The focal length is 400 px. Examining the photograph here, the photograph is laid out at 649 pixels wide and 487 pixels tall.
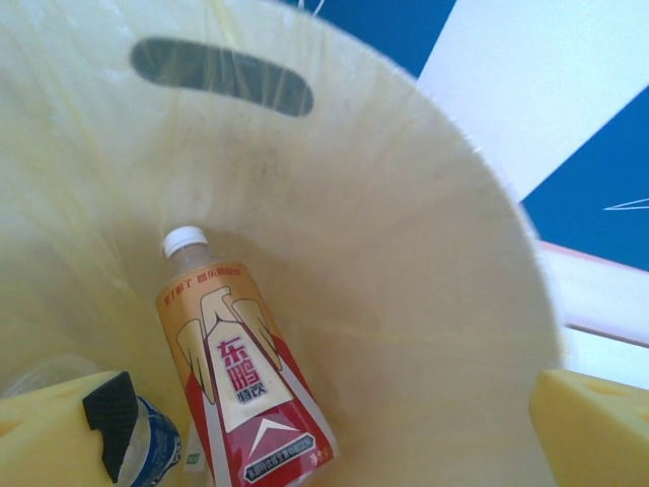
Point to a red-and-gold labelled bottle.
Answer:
[238,375]

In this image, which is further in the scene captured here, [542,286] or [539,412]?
[542,286]

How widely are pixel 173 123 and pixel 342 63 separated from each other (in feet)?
0.322

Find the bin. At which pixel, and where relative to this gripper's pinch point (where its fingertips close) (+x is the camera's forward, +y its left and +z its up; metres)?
(406, 233), offset (0.095, -0.037, 0.039)

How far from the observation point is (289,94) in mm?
196

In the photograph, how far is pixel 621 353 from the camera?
18.76 inches

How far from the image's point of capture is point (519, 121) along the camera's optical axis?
265mm

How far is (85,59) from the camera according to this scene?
0.584 feet

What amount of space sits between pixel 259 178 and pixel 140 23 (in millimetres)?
95

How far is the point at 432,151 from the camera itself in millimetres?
166

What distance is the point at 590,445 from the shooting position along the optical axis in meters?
0.073

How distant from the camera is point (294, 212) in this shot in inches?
9.50

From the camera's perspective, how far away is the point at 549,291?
12.9cm

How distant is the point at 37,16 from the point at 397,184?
165 millimetres

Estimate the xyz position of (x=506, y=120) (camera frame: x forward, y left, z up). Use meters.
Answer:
(0.266, -0.122, 0.082)

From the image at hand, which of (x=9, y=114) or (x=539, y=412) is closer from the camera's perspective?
(x=539, y=412)

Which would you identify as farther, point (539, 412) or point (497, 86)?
point (497, 86)

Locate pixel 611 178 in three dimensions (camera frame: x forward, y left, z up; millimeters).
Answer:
(290, -211, 48)

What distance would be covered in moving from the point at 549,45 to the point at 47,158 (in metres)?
0.275
